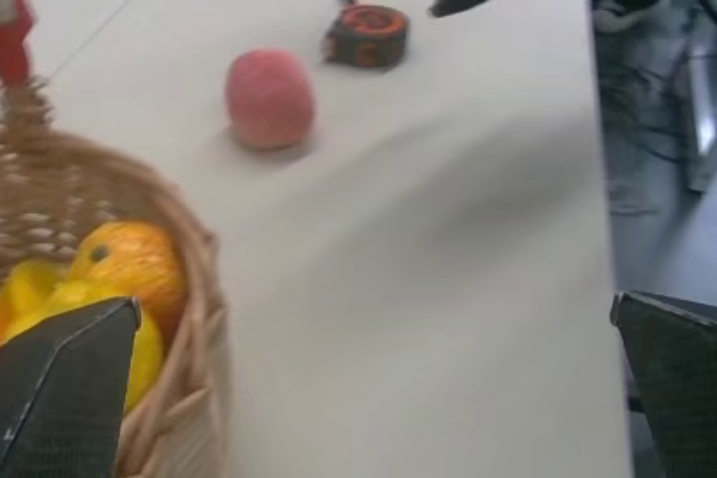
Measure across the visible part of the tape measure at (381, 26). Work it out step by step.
Physical size: about 5.4 cm
Edges: (335, 19), (407, 30)
Apparent size = sqrt((407 - 335)^2 + (30 - 19)^2) = 73 px
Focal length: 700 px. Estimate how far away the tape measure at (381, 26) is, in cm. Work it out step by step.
Depth = focal length * physical size / apparent size = 700 * 5.4 / 73 = 51.8 cm
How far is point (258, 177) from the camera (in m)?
0.428
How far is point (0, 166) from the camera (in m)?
0.293
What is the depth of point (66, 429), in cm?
7.3
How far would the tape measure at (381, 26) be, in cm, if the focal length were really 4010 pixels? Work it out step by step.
Depth = focal length * physical size / apparent size = 4010 * 5.4 / 73 = 296.6 cm
